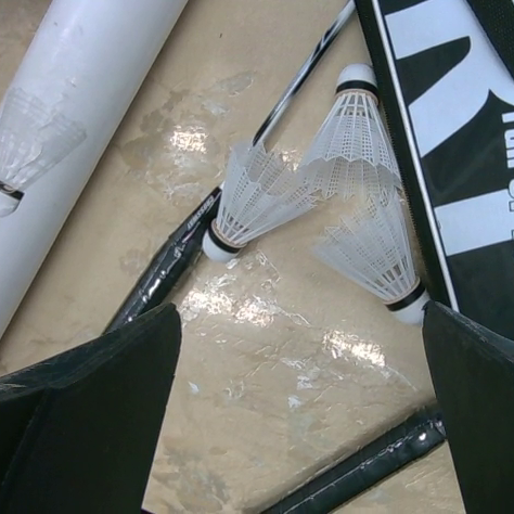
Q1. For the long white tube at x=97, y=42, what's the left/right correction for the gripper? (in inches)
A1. Left by 4.9 in.

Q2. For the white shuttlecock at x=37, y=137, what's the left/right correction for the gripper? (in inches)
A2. Left by 6.6 in.

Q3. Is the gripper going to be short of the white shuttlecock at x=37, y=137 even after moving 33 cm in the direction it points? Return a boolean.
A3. False

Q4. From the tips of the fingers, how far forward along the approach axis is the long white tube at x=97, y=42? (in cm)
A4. 18.4 cm.

